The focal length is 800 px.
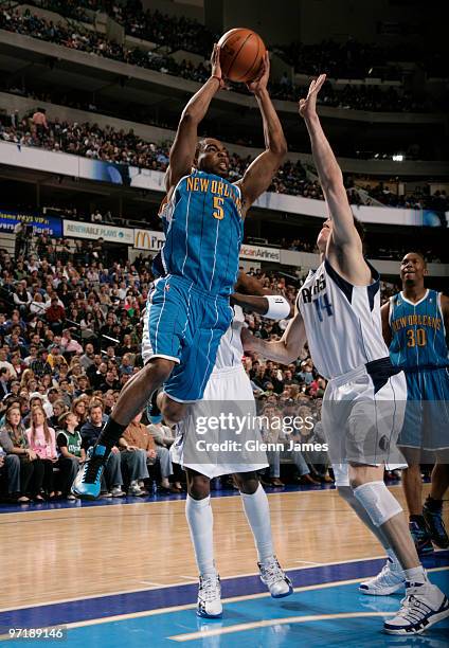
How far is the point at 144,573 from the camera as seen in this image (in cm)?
570

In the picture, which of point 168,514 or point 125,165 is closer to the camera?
point 168,514

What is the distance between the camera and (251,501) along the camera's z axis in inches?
192

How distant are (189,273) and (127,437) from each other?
6.62 meters

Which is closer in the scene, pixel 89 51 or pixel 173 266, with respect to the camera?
pixel 173 266

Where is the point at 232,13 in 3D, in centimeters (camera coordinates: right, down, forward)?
(36, -1419, 3662)

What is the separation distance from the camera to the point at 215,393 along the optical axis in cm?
496

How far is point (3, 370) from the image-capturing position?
11.8m

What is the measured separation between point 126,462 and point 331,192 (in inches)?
290

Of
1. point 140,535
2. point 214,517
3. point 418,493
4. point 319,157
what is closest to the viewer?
point 319,157

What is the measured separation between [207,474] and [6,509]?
5448mm

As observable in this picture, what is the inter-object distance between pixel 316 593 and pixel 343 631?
93 centimetres

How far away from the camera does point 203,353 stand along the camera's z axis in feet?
14.9

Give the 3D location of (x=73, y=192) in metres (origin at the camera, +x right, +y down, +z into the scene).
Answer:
(-5.49, -4.79, 29.17)

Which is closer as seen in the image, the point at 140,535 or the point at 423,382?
the point at 423,382

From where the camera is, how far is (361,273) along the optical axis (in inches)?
171

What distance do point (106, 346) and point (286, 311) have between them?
37.3 ft

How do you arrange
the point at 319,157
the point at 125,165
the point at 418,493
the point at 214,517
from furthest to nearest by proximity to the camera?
the point at 125,165 → the point at 214,517 → the point at 418,493 → the point at 319,157

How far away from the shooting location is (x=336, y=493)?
12.0 metres

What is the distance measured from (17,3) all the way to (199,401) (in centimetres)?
2759

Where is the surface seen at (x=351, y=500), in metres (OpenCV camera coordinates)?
(0.75, 1.05, 4.77)

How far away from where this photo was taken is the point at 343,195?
13.8 feet

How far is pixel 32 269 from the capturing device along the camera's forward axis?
17797mm
